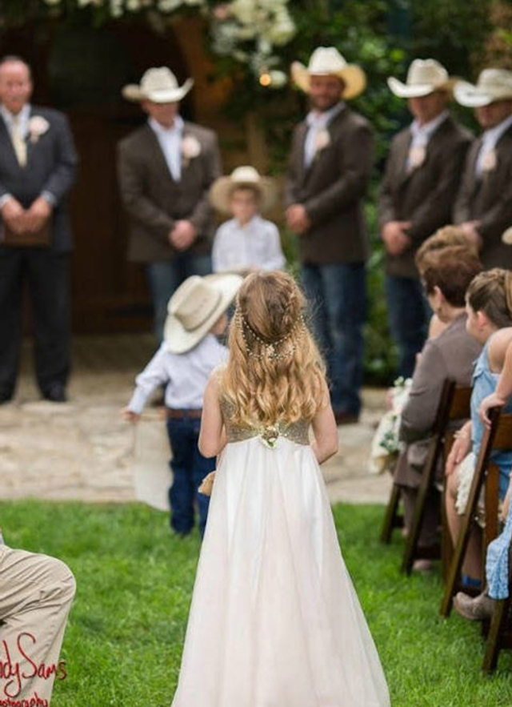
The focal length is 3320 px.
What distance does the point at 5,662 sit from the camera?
360 inches

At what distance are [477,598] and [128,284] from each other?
16.8 m

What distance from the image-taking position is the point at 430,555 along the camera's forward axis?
13.7 m

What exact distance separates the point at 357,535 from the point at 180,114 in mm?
12119

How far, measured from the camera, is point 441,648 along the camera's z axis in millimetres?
11416

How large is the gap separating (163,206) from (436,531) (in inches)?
295

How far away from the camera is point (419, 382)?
13.0m

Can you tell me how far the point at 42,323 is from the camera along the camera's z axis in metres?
21.7

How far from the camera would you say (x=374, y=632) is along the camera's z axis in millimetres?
11919

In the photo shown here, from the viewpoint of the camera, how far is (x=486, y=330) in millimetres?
11820

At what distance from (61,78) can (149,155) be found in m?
5.39

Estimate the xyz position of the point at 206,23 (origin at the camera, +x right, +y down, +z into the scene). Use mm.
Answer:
(-348, -2330, 23442)

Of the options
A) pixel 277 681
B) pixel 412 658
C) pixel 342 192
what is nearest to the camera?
pixel 277 681

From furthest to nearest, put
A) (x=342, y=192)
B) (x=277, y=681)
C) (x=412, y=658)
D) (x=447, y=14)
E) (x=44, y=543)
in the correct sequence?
(x=447, y=14), (x=342, y=192), (x=44, y=543), (x=412, y=658), (x=277, y=681)

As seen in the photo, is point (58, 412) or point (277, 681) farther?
point (58, 412)

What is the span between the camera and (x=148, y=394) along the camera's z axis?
539 inches

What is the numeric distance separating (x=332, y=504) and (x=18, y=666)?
22.9 ft

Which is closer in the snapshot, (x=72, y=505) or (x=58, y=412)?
(x=72, y=505)

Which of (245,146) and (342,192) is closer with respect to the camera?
(342,192)

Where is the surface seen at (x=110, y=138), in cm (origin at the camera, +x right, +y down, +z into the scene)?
(-119, -175, 2714)

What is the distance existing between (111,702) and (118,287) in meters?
17.5

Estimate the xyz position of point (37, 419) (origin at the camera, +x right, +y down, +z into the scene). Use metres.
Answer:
(-1.35, 0.40, 20.44)

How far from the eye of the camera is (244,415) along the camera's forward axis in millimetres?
9726
